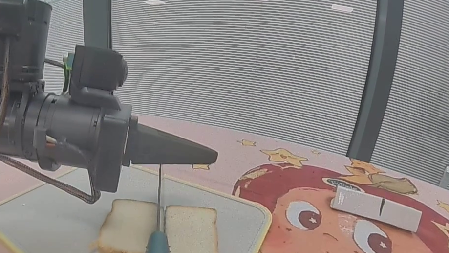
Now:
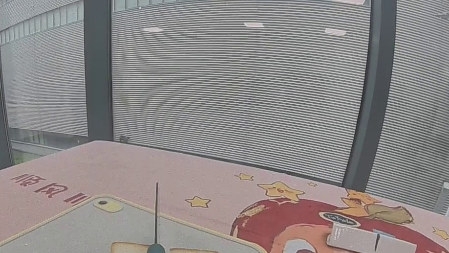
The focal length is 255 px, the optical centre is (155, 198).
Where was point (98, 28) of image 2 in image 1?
[98, 1]
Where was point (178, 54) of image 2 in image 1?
[179, 26]
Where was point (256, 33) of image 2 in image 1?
[261, 7]
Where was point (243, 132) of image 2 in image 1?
[245, 107]
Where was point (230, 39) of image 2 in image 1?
[234, 12]
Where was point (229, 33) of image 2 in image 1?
[232, 6]
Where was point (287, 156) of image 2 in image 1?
[289, 132]
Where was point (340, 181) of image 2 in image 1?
[343, 154]
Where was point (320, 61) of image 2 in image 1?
[325, 36]
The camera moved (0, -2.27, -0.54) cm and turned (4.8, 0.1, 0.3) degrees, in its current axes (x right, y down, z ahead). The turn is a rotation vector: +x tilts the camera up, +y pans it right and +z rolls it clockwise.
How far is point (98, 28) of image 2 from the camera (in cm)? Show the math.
Match in image 1: (98, 1)
Lens distortion: too large to triangulate
Estimated depth ≈ 134.3 cm
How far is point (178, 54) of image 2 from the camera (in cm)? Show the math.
Match in image 1: (179, 26)
Lens distortion: too large to triangulate
Estimated depth ≈ 128.1 cm
